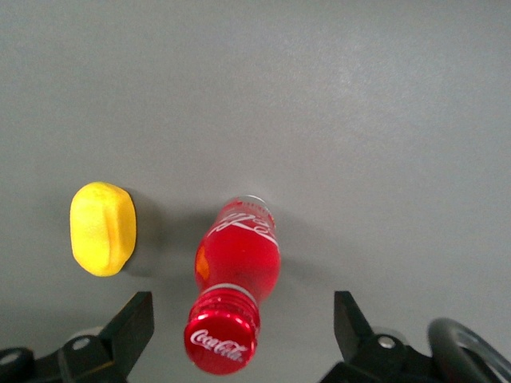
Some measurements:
What is the fingertip distance to the bottle?
The straight-line distance between the gripper tips and the bottle is 2.4 centimeters.

